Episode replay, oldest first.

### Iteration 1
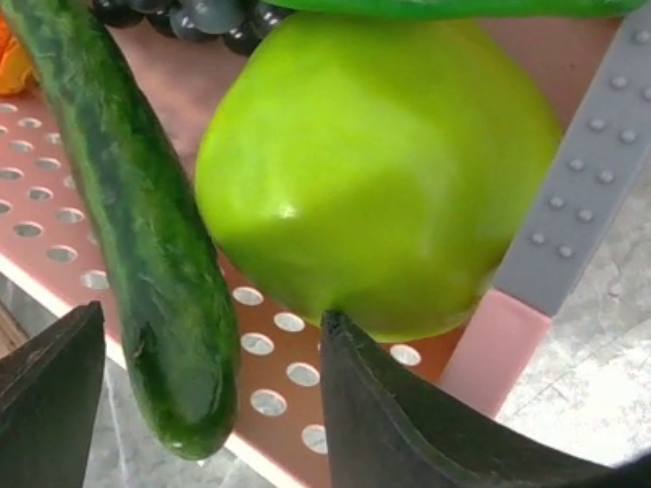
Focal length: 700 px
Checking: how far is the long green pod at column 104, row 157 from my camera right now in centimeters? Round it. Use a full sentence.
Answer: The depth of the long green pod at column 104, row 157 is 17cm.
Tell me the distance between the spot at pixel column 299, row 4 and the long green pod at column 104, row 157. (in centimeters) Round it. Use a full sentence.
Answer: distance from the spot at pixel column 299, row 4 to the long green pod at column 104, row 157 is roughly 7cm
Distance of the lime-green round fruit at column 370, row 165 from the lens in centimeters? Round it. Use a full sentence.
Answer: Looking through the camera, the lime-green round fruit at column 370, row 165 is about 13cm away.

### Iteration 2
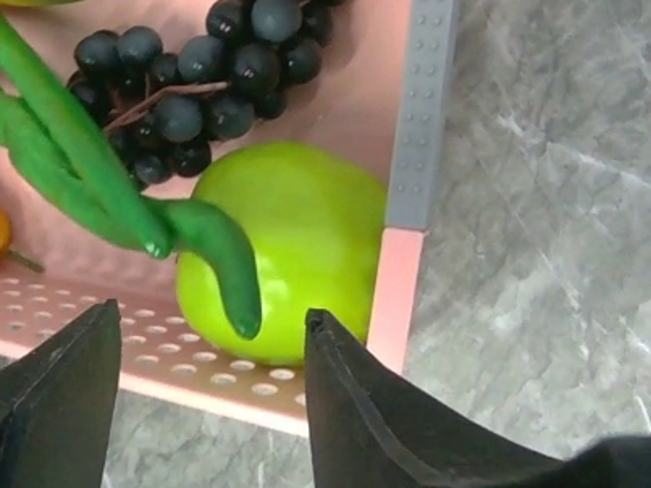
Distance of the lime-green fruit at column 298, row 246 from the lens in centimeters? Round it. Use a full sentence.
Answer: The lime-green fruit at column 298, row 246 lies at roughly 22cm from the camera.
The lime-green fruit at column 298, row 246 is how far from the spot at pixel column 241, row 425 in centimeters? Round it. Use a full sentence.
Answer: The lime-green fruit at column 298, row 246 lies at a distance from the spot at pixel column 241, row 425 of about 13cm.
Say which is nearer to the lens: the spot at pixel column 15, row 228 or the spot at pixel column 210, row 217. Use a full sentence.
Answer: Depth-wise, of the spot at pixel column 15, row 228 and the spot at pixel column 210, row 217, the nearer is the spot at pixel column 210, row 217.
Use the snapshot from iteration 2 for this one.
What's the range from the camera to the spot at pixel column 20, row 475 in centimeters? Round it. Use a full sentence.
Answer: The camera sees the spot at pixel column 20, row 475 at a depth of 8cm.
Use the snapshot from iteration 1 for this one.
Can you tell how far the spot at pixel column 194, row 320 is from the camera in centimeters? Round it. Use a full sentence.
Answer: Along the camera's viewing axis, the spot at pixel column 194, row 320 is 15cm out.
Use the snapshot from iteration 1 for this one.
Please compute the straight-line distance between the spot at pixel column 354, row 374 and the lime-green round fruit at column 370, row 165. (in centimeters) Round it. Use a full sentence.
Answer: distance from the spot at pixel column 354, row 374 to the lime-green round fruit at column 370, row 165 is roughly 4cm
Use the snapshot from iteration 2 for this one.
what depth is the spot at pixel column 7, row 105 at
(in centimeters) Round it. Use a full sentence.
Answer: The spot at pixel column 7, row 105 lies at roughly 27cm from the camera.
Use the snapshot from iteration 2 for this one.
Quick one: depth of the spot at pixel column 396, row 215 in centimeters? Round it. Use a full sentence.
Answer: The camera's distance to the spot at pixel column 396, row 215 comes out to 20cm.
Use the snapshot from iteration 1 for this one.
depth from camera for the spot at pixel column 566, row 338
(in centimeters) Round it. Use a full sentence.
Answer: In camera coordinates, the spot at pixel column 566, row 338 has a depth of 20cm.
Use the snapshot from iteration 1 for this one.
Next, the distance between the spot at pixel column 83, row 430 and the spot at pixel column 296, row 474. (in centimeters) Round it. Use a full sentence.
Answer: The segment joining the spot at pixel column 83, row 430 and the spot at pixel column 296, row 474 has a length of 5cm.
